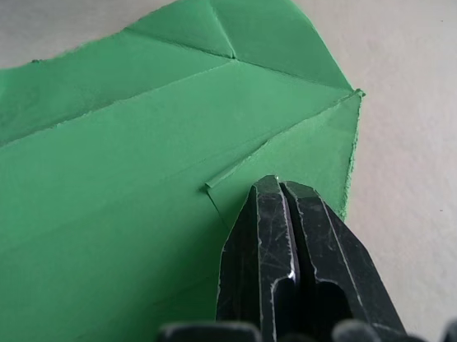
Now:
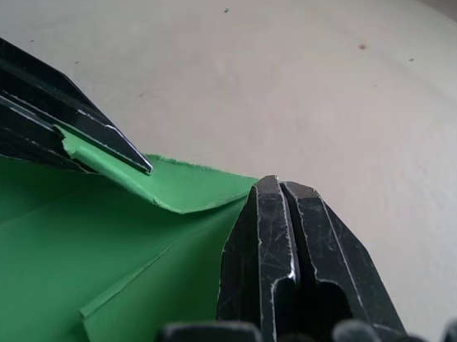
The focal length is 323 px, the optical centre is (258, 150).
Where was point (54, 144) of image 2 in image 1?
moved
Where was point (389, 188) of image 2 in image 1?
[455, 105]
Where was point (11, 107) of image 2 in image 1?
moved
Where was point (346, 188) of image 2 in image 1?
[416, 100]
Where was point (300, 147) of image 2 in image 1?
[374, 63]
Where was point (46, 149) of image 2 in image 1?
moved
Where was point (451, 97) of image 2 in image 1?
out of view
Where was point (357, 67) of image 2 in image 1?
[427, 1]
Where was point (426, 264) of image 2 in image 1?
out of view
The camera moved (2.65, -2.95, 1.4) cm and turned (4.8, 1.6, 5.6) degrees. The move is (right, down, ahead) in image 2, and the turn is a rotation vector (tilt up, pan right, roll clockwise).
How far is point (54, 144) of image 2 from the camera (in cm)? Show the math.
Match in image 1: it moved, so can't triangulate
Estimated depth ≈ 9.7 cm
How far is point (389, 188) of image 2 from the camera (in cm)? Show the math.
Match in image 1: (455, 105)
Lens distortion: small
Corrected for the turn = (455, 105) rotated by (-4.8, -1.6, -5.6) degrees = (437, 115)
Parallax in y = 115 - 188 = -73 px
Pixels from centre = 115 - 150 = -35 px
Depth = (focal length × move down - pixels from centre × move ahead) / parallax = (323 × (-2.95) - (-35) × 1.4) / (-73) = (-952.85 - (-49)) / (-73) = -903.85 / (-73) = 12.4 cm
